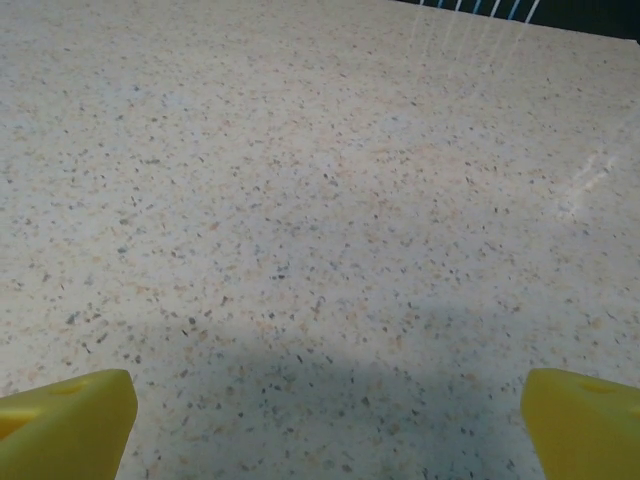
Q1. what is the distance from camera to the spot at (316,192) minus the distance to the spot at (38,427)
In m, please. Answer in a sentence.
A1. It's 0.151 meters deeper.

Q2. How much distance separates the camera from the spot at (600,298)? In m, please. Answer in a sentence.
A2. It's roughly 0.194 meters from the lens.

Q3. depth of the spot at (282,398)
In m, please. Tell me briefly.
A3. 0.148 meters from the camera.

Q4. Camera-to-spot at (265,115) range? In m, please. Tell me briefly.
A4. Roughly 0.254 meters from the viewpoint.

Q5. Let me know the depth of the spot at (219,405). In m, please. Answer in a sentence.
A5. The spot at (219,405) sits about 0.144 meters away.

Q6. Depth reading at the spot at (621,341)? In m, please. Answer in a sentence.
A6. I'd estimate 0.180 meters.

